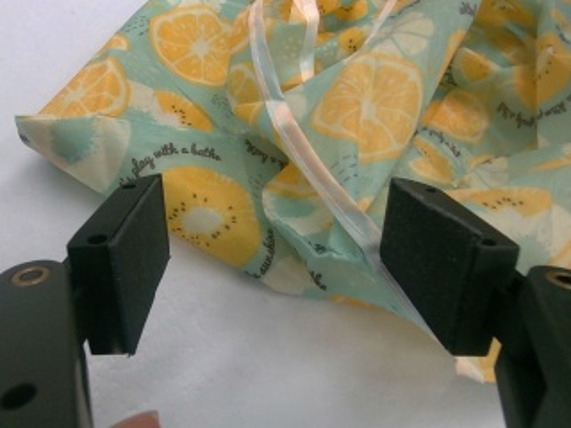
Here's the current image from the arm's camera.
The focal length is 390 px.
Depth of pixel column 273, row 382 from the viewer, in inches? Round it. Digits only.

6

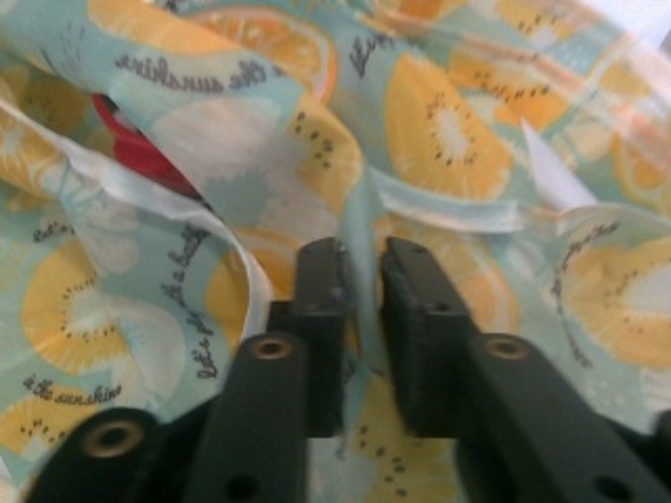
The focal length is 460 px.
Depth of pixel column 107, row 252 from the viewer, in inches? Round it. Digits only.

5

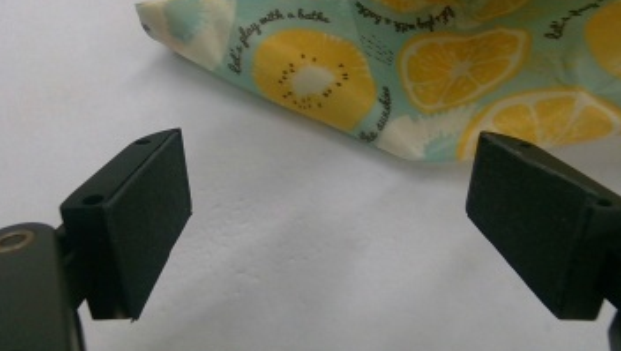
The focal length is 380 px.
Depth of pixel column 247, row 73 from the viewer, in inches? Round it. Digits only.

6

